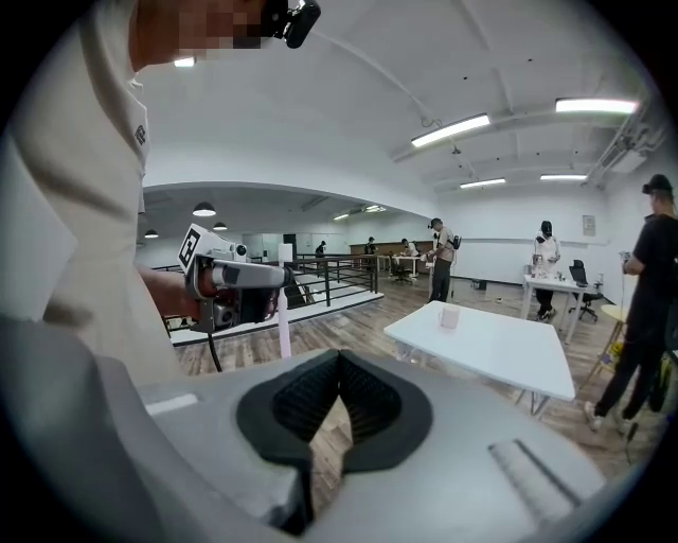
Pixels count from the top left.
From the lens, pixel x=272, y=206 is about 510 cm away.
Along the camera's viewing axis, pixel x=474, y=276 is 473 cm out.
Measured point to point, pixel x=474, y=276 and pixel x=272, y=206 are 752 cm apart.
The camera sees pixel x=447, y=358 at a depth of 49 cm.
